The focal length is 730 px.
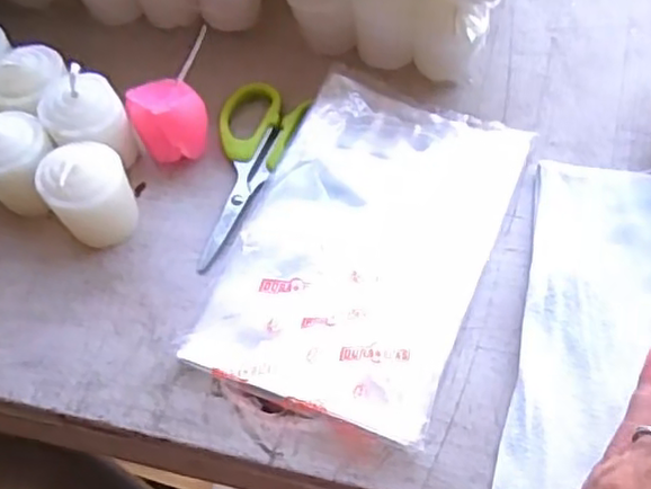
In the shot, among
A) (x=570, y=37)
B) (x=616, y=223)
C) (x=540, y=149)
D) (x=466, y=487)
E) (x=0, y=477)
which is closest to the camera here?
(x=466, y=487)

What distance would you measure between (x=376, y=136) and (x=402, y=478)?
7.12 inches

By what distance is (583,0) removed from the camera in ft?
1.463

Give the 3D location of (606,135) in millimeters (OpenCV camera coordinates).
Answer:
(156, -60, 388)

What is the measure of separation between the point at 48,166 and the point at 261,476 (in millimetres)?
168

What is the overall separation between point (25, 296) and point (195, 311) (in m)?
0.084

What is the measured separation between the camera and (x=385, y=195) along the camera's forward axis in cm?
38.2

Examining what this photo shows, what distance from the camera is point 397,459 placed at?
0.308 meters

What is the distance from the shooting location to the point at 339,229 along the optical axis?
0.364 meters

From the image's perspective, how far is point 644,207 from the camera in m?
0.348

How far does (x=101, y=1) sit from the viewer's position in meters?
0.449

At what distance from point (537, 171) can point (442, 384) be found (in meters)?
0.130

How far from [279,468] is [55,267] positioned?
0.151 meters

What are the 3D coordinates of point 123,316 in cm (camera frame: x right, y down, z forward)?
(-9.3, 3.4, 35.5)

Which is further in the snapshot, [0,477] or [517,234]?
[0,477]

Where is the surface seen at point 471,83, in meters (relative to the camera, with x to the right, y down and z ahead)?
(0.086, -0.092, 0.417)

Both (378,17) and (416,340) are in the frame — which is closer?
(416,340)

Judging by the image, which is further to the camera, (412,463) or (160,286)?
(160,286)

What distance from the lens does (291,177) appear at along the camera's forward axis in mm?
370

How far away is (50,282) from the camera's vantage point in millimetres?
369

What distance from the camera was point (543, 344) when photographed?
1.045 feet

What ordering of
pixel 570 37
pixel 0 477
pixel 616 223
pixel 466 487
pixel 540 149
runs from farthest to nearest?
pixel 0 477 → pixel 570 37 → pixel 540 149 → pixel 616 223 → pixel 466 487

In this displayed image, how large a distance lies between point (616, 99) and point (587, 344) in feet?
0.526
